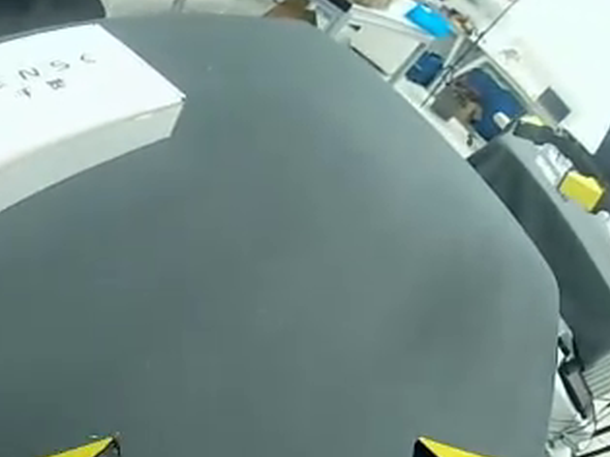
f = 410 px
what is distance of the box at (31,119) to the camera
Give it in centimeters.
About 21.7 cm.
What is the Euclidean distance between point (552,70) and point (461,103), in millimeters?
Straight line: 1316 mm.
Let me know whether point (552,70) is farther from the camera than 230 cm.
Yes
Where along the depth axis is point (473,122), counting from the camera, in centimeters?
Somewhere near 385.5 cm.
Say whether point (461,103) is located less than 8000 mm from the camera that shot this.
Yes
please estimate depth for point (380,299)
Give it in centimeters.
It's roughly 33.6 cm from the lens.
